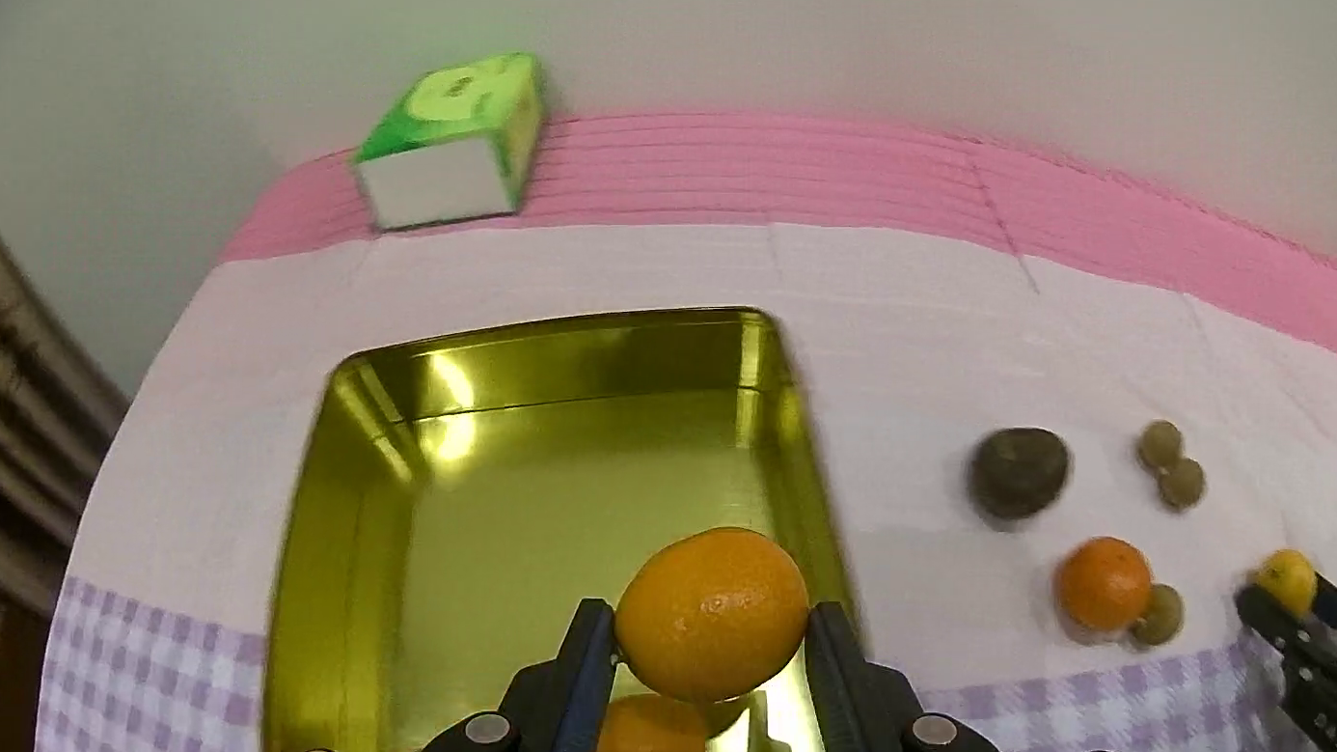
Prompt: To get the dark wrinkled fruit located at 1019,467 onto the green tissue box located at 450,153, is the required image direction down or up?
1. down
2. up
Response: 2

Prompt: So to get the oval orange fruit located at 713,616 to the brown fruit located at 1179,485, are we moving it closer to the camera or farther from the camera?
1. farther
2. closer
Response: 1

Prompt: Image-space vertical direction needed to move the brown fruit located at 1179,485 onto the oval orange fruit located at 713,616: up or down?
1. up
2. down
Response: 2

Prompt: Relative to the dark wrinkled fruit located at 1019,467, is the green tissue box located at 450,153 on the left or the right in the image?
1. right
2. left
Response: 2

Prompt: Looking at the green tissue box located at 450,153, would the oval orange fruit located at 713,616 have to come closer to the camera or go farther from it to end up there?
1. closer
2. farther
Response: 2

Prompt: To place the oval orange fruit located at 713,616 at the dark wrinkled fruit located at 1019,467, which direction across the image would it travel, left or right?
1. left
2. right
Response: 2

